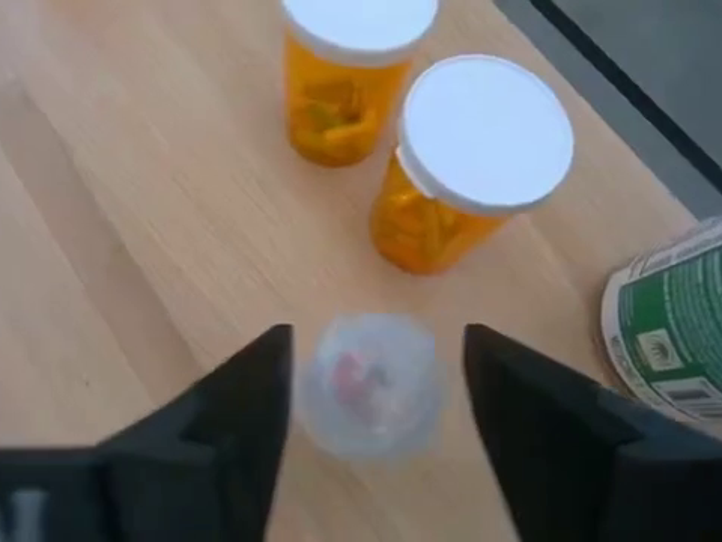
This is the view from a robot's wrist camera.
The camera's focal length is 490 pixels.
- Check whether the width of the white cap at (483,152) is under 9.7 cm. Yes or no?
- yes
